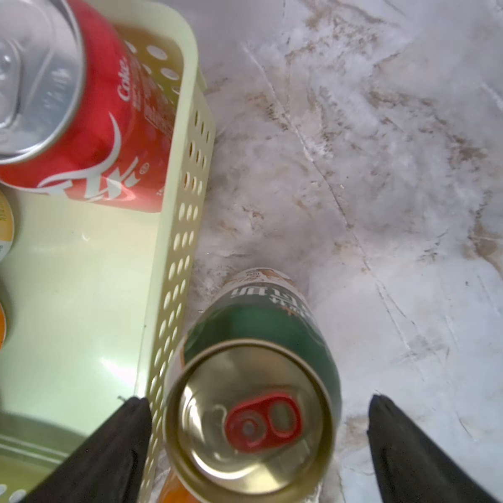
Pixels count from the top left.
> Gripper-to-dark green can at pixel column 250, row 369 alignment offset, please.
left 0.1 inches, up 0.7 inches
